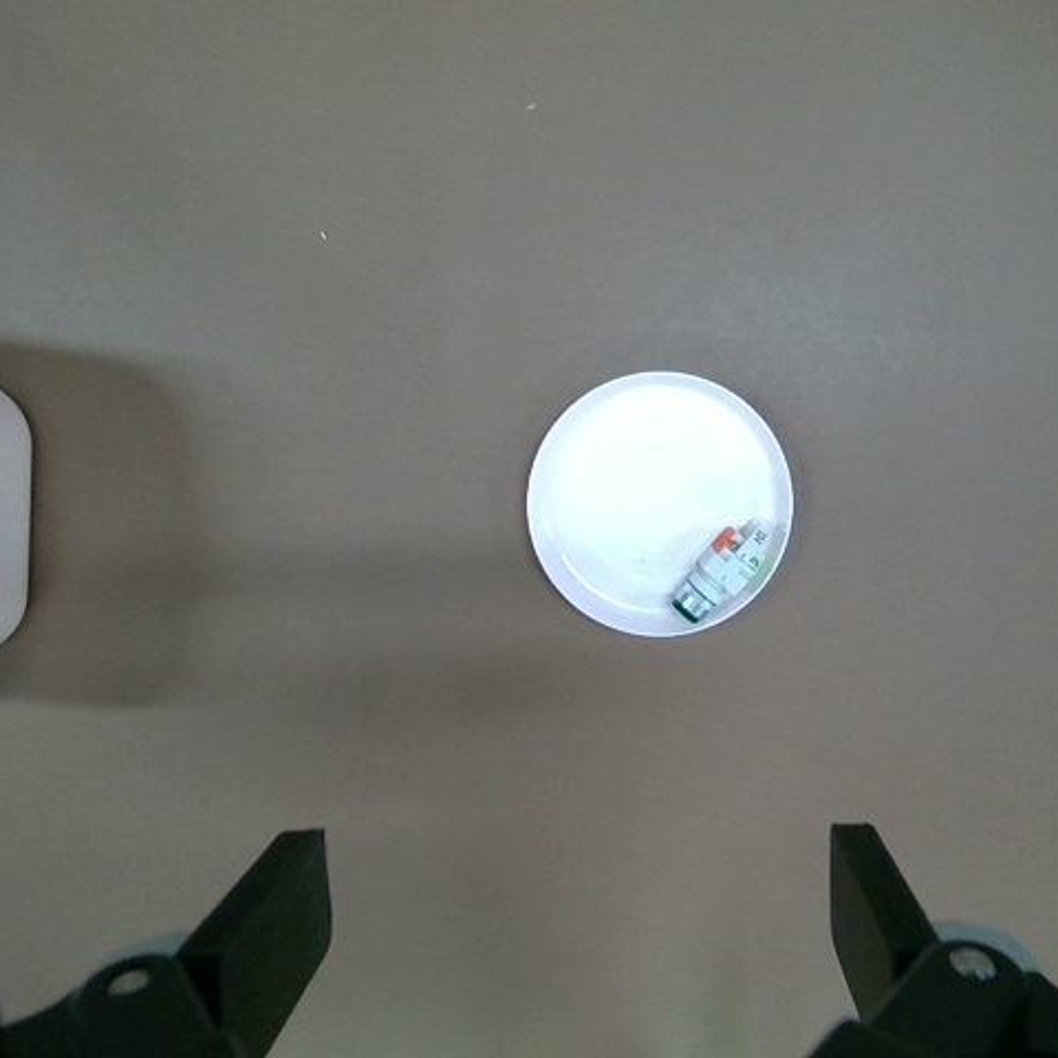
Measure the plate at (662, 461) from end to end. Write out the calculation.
Actual span ≈ 18.5 cm
Opposite edges: (527, 504), (792, 504)
Span in the image = 792 − 527 = 265 px
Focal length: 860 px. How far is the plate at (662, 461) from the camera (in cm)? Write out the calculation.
Depth = focal length × actual span / span in the image = 860 × 18.5 / 265 = 60.0 cm
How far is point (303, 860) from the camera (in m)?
0.138
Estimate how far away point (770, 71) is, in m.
0.575
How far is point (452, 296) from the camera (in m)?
0.592
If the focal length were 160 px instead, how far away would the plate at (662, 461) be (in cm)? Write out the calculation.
Depth = focal length × actual span / span in the image = 160 × 18.5 / 265 = 11.2 cm
